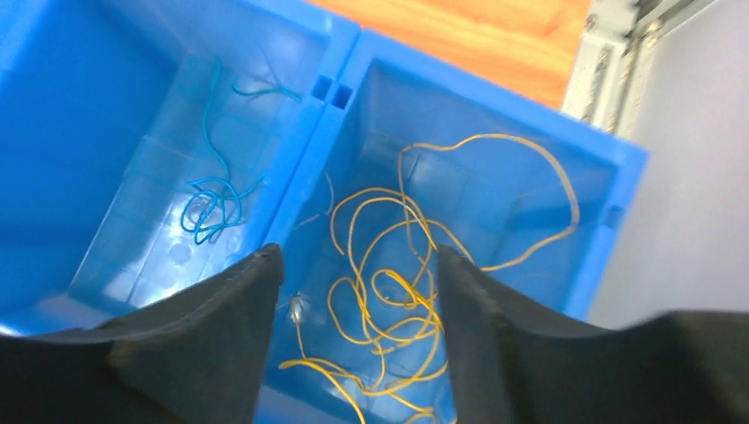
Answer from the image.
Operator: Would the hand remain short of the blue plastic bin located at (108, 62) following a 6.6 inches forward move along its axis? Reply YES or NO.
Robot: NO
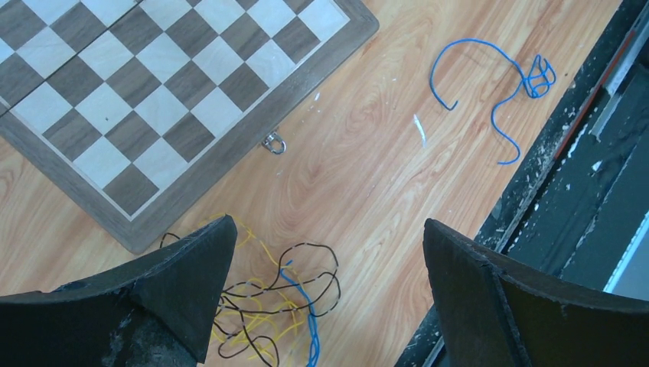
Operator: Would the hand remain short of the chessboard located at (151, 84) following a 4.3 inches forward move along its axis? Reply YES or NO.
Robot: YES
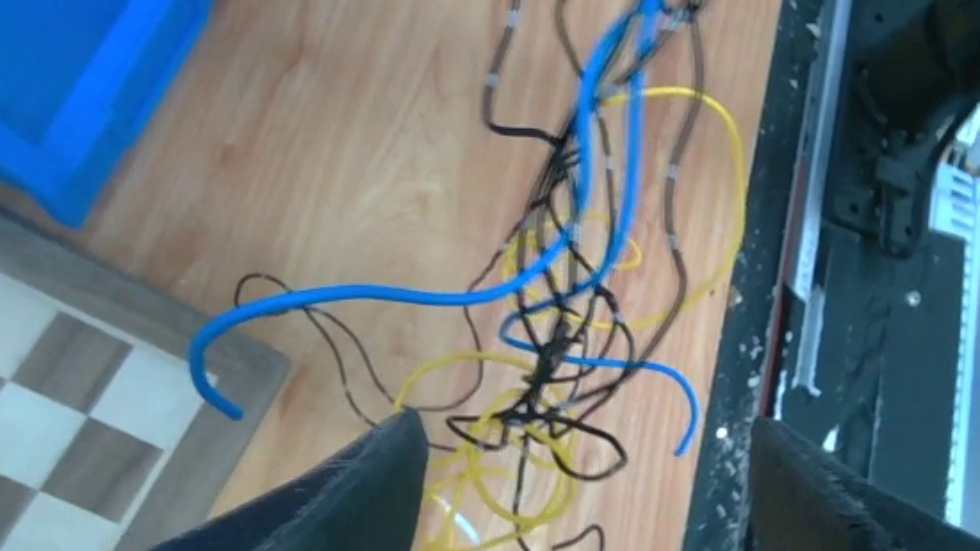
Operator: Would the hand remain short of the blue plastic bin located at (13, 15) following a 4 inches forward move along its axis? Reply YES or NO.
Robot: YES
